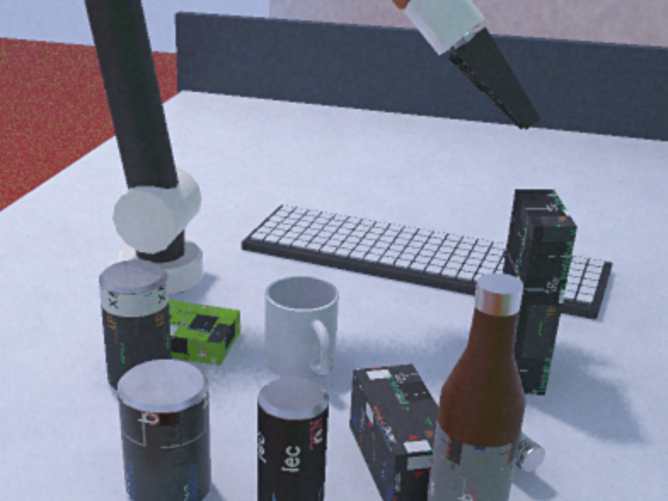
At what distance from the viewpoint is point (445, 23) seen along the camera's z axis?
2.945ft

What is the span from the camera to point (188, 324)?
980 millimetres

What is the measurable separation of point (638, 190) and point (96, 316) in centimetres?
82.0

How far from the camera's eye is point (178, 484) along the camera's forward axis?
0.742 metres

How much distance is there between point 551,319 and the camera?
2.977 feet

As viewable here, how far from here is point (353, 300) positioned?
3.614 feet

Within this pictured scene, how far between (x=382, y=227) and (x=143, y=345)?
0.457m

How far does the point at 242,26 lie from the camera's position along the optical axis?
1746 millimetres

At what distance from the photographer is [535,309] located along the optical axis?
0.902m

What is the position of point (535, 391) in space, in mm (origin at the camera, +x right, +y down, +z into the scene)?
(195, 138, 942)

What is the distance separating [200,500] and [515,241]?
392 mm

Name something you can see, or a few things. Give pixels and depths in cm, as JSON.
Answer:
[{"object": "box", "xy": [396, 433], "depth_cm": 76.9}, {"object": "can", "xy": [166, 435], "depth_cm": 71.8}, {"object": "keyboard", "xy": [409, 254], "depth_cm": 117.7}]

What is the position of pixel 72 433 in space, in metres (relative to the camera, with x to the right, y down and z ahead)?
(-0.243, 0.171, 0.846)

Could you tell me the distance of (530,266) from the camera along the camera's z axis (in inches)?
34.73
